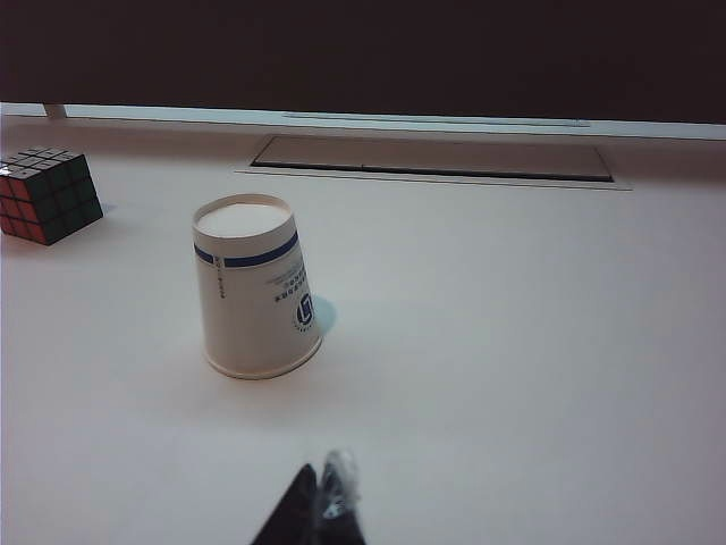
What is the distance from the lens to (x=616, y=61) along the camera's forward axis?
0.56 meters

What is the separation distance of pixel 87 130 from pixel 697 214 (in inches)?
27.21

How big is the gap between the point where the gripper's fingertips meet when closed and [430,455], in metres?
0.17

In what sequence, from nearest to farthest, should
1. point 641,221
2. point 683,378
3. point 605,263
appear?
1. point 683,378
2. point 605,263
3. point 641,221

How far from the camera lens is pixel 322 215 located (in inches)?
18.21

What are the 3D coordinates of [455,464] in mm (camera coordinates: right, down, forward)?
(41, 93, 247)

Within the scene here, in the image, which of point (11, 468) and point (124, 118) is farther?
point (124, 118)

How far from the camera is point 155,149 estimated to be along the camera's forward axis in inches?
23.65

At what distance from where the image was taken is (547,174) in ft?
1.74

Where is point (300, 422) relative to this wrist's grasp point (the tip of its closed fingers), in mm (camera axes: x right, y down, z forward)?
(-27, 42, 173)

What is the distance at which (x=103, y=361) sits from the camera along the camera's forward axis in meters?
0.31

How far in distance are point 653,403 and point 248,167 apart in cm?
43.5

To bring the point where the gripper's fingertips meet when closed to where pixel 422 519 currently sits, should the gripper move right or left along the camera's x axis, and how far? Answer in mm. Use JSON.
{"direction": "right", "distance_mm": 32}

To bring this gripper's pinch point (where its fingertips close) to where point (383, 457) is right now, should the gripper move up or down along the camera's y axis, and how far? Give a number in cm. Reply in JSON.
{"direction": "down", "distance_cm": 5.3}

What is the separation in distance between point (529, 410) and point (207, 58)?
555mm

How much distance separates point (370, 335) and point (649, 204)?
1.012 feet

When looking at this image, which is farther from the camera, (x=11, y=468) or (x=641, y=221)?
(x=641, y=221)

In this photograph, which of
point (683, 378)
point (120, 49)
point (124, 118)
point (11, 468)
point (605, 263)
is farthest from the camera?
point (124, 118)

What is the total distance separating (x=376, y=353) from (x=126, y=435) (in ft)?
0.46

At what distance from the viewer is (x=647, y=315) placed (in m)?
0.34

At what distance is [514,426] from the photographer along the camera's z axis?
26.6 cm

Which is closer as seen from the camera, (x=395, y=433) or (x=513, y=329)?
(x=395, y=433)

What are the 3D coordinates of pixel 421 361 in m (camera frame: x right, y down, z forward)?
(0.031, 0.054, 0.305)

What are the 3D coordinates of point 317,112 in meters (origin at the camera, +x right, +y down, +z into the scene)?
(-0.068, -0.203, 0.665)

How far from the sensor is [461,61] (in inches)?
23.09

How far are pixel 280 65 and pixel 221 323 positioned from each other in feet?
1.42

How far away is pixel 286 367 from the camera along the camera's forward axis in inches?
11.75
